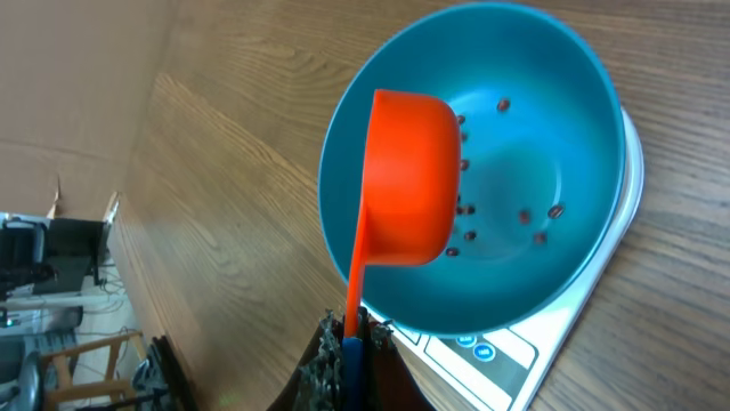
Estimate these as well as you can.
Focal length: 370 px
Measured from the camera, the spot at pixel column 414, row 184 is 11 centimeters away.
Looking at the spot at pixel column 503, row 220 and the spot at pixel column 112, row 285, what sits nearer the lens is the spot at pixel column 503, row 220.
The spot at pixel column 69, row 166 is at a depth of 76 centimeters.
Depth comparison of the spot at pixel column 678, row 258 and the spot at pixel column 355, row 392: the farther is the spot at pixel column 678, row 258.
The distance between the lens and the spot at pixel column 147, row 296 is 67 centimeters.
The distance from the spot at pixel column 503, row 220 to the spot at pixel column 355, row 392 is 18 centimeters.
